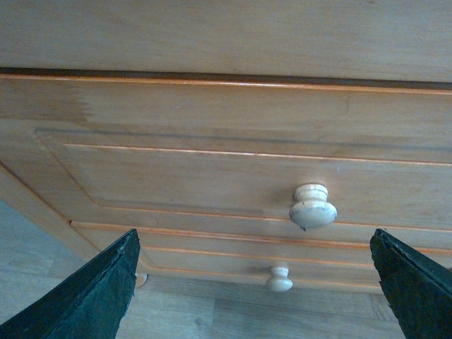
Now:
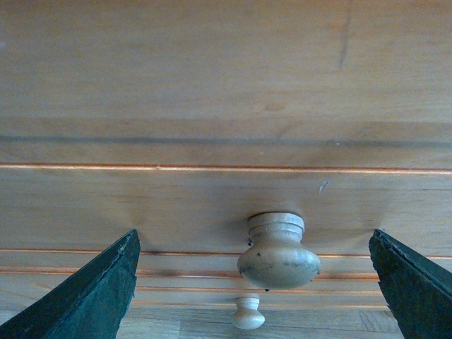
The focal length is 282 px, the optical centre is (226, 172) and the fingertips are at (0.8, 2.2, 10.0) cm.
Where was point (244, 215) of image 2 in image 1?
[293, 185]
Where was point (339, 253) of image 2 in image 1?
[348, 220]
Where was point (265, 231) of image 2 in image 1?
[306, 193]
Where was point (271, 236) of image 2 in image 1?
[309, 196]
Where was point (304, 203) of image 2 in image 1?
[328, 179]
